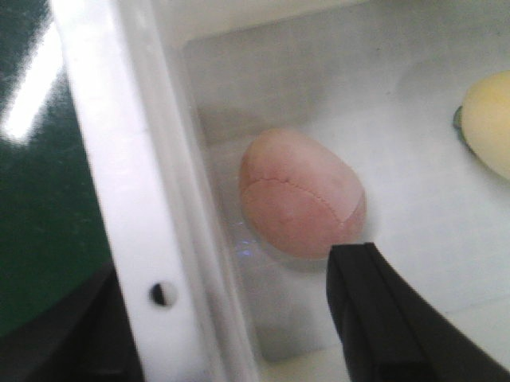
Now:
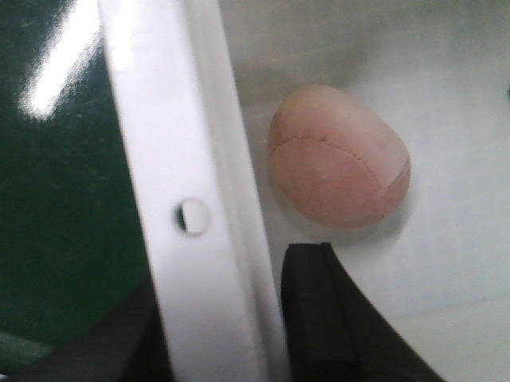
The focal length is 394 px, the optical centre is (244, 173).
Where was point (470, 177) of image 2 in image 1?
[424, 202]
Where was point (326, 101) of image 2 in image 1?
[288, 145]
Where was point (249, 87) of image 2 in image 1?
[220, 129]
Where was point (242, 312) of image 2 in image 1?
[206, 362]
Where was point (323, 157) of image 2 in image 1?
[287, 196]
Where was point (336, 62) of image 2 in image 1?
[298, 103]
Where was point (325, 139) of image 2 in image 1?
[288, 180]
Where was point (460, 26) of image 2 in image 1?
[407, 67]
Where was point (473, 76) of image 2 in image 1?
[421, 111]
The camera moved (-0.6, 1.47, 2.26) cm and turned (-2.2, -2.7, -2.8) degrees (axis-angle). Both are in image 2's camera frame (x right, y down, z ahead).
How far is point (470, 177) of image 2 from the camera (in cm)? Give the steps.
Same point in image 1: (424, 202)
Lens distortion: small
Without the rotation = (424, 202) rotated by (2.2, 2.7, 2.8) degrees = (445, 197)
Parallax in x = 445 − 470 = -25 px
Pixels from centre = 445 − 244 = 201 px
Depth = (focal length × move right − pixels from centre × move ahead) / parallax = (394 × (-0.6) − 201 × 2.26) / (-25) = (-236.4 − 454.26) / (-25) = -690.66 / (-25) = 27.6 cm
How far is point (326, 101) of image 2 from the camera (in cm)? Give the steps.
Same point in image 1: (288, 145)
Lens distortion: small
Without the rotation = (288, 145) rotated by (2.2, 2.7, 2.8) degrees = (309, 132)
Parallax in y = 132 − 101 = 31 px
Pixels from centre = 132 − 173 = -41 px
Depth = (focal length × move down − pixels from centre × move ahead) / parallax = (394 × 1.47 − (-41) × 2.26) / 31 = (579.18 − (-92.66)) / 31 = 671.84 / 31 = 21.7 cm
